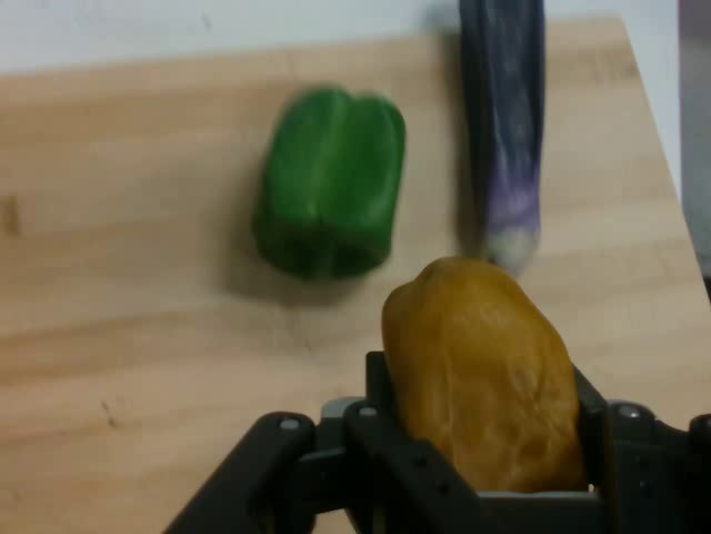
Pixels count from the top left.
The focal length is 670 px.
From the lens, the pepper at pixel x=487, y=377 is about 14.0 cm away.
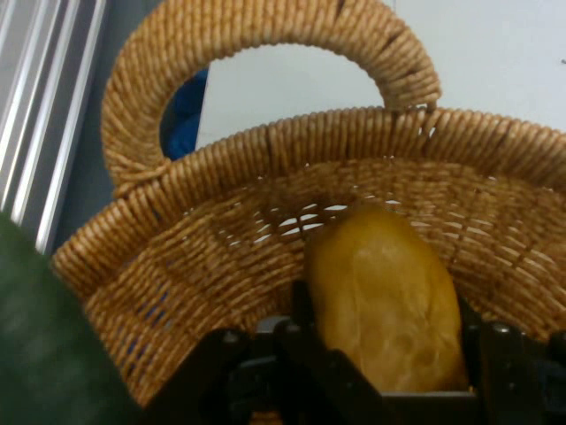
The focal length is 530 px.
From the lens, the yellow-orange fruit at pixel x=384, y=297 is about 14.1 cm away.
